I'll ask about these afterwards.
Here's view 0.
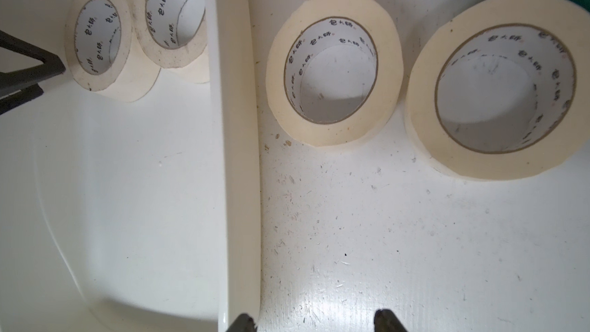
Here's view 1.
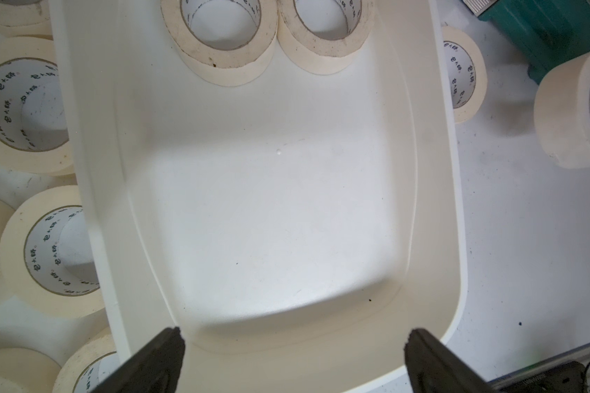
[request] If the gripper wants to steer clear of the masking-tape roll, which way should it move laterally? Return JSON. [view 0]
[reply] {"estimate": "right"}
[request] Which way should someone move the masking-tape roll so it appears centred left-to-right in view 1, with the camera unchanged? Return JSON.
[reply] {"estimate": "right"}
